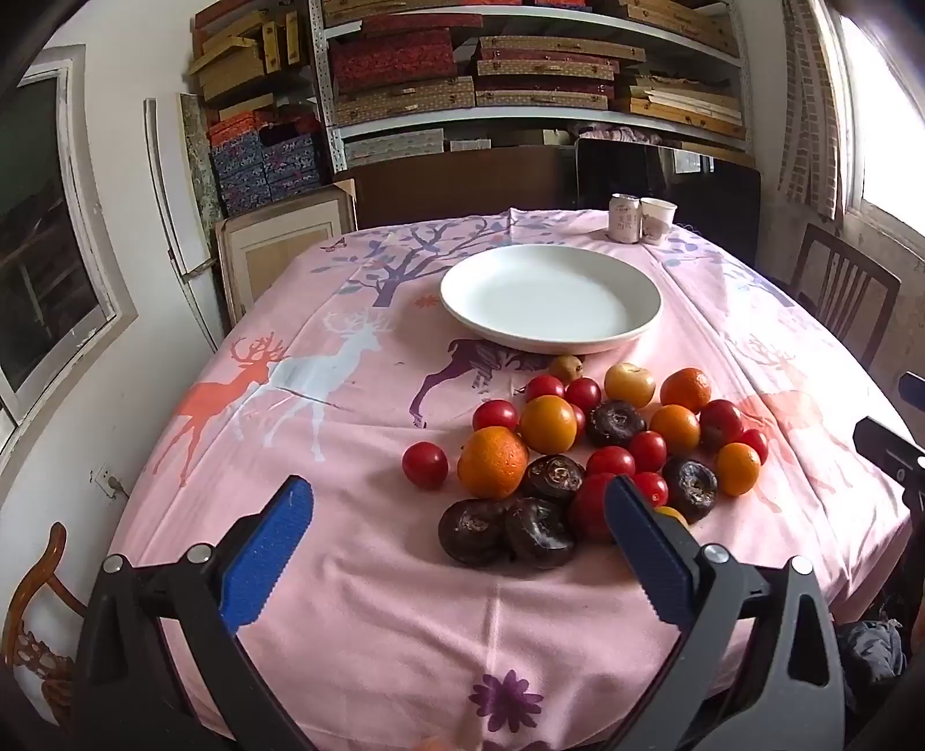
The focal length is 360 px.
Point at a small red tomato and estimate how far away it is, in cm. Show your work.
Location: (425, 465)
Opposite edges: (405, 452), (445, 477)
Size in the image = sqrt((445 - 405)^2 + (477 - 452)^2) = 47 px
True size ≈ 3.1 cm
Depth = focal length * true size / size in the image = 360 * 3.1 / 47 = 23.7 cm
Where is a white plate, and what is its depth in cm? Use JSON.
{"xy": [535, 298], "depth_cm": 42.1}
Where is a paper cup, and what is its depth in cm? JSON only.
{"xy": [657, 212], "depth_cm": 53.6}
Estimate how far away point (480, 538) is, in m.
0.182
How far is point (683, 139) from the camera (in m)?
1.078
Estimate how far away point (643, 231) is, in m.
0.585
